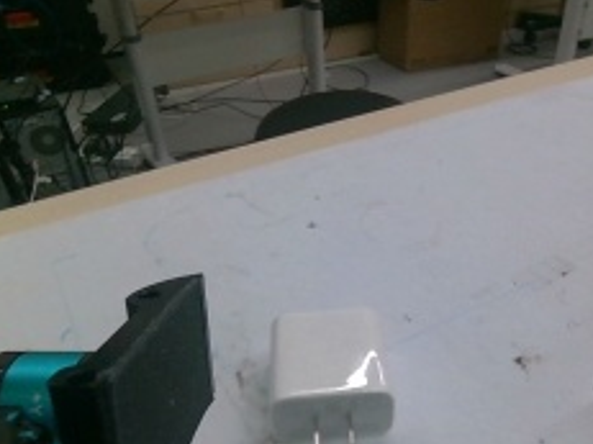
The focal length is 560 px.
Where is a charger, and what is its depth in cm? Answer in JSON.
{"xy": [332, 399], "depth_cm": 20.9}
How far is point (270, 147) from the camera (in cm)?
43.3
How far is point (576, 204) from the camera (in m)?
0.361
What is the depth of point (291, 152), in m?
0.424
